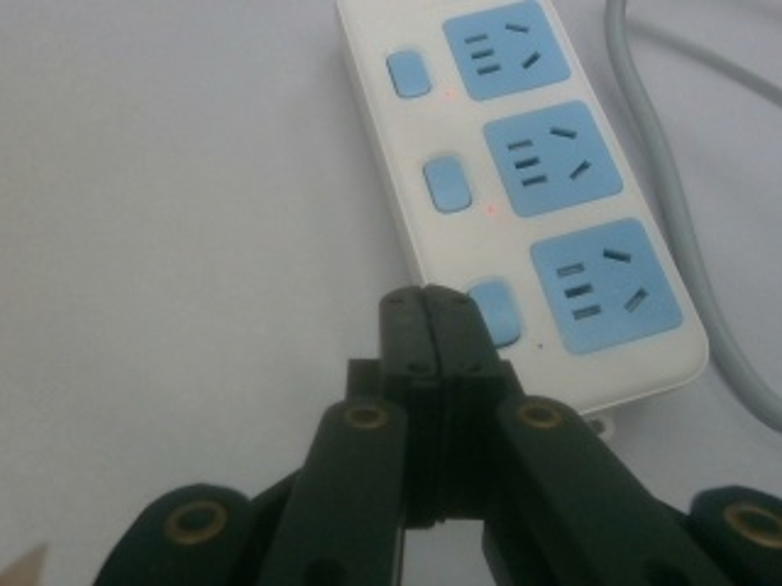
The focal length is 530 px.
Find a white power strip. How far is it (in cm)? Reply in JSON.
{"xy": [529, 230], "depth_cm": 15.3}
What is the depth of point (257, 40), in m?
0.21
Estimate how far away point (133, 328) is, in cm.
17.9
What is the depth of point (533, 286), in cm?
14.8
